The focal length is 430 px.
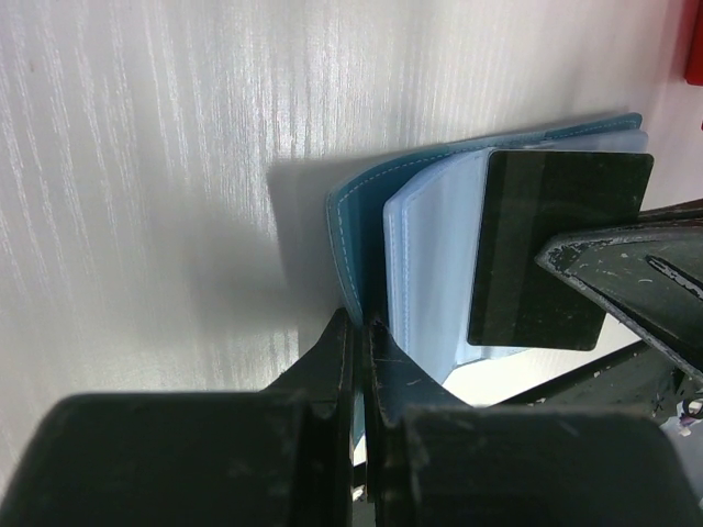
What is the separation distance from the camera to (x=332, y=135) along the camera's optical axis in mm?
120

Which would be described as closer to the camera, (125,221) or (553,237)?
(125,221)

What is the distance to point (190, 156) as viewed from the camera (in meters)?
0.104

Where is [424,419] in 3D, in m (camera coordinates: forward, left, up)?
(0.033, -0.005, -0.012)

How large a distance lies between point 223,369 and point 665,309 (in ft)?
0.507

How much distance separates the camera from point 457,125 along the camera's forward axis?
141mm

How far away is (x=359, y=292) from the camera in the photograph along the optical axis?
130 mm

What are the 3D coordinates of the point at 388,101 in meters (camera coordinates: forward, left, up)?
(0.124, -0.009, 0.047)

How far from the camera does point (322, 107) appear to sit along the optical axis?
115mm

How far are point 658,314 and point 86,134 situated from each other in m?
0.185

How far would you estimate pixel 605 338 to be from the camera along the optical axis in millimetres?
270

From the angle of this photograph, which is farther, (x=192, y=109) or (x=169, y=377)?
(x=169, y=377)

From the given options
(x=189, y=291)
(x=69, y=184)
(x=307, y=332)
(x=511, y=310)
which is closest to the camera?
(x=69, y=184)

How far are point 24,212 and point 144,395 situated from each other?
3.21 inches

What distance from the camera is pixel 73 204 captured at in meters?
0.096

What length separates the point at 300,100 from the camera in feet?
0.366

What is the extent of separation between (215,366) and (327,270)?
0.046m

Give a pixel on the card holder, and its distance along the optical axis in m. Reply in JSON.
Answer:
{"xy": [355, 236], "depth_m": 0.126}

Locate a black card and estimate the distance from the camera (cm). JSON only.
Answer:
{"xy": [522, 253], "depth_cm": 16.2}
